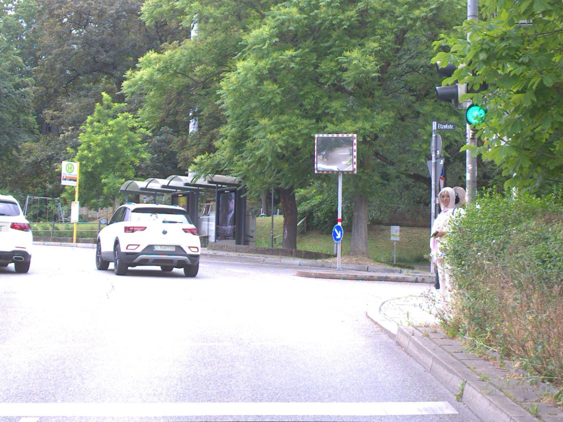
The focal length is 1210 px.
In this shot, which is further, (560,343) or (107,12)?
(107,12)

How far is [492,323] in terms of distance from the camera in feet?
34.2

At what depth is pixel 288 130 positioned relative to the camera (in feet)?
111

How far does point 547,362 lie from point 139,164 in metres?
48.4

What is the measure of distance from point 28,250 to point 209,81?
15.4 metres

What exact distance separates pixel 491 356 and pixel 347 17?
23375 millimetres

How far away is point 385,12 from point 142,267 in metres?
11.3

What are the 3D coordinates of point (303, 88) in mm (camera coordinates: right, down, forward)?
(630, -3414, 33799)

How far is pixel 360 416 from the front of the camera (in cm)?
834

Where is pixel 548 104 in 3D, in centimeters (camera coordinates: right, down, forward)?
(224, -88, 1015)

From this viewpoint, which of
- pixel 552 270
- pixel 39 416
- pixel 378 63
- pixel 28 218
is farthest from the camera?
pixel 378 63

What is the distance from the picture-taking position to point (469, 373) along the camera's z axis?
9.29 meters

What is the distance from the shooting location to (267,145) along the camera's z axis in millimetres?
33867

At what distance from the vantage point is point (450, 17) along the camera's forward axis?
113 feet

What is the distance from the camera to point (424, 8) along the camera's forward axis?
108 feet

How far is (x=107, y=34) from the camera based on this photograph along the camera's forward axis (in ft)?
221

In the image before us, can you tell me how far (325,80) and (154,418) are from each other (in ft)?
98.2

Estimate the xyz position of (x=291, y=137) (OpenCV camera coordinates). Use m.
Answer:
(0.29, -2.02, 33.40)

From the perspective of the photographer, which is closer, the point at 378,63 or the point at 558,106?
the point at 558,106

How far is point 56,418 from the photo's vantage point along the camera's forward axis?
8172 mm

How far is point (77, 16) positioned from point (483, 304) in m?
62.8

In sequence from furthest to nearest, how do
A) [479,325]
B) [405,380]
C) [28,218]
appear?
[28,218]
[479,325]
[405,380]

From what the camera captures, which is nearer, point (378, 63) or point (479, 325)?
point (479, 325)
